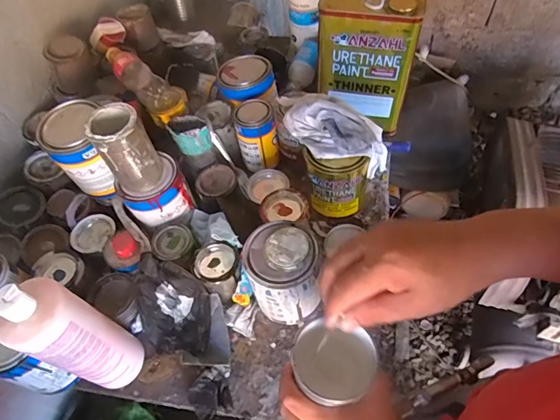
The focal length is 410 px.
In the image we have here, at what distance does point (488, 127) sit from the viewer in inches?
79.30

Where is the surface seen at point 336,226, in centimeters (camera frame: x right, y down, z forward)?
(9.7, 2.8, 70.7)

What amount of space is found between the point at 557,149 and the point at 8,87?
133.5 centimetres

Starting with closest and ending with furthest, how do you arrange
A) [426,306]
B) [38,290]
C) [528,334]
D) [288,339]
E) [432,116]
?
[426,306] < [38,290] < [288,339] < [528,334] < [432,116]

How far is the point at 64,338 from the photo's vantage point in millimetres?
456

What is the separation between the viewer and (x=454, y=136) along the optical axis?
1.355 m

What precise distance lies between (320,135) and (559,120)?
0.935 m

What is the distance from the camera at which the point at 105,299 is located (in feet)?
2.103

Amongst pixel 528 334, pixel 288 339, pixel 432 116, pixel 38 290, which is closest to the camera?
pixel 38 290

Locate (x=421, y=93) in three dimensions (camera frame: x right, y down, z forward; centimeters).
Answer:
(47.8, -39.1, 139.3)

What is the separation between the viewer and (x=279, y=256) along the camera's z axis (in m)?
0.542

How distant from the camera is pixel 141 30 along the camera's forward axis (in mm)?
850

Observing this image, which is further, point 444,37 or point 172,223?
point 444,37

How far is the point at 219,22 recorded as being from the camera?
3.885 feet

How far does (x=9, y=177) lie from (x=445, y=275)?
0.747m

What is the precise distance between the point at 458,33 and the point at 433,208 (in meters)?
0.746

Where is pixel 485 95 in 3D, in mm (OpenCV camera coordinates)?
(980, -544, 1972)

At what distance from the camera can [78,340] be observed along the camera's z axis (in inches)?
18.81

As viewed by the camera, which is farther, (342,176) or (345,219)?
(345,219)

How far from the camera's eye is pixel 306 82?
0.908 m

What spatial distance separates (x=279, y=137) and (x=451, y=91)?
933mm

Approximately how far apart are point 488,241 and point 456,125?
1.169 m

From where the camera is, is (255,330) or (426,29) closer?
(255,330)
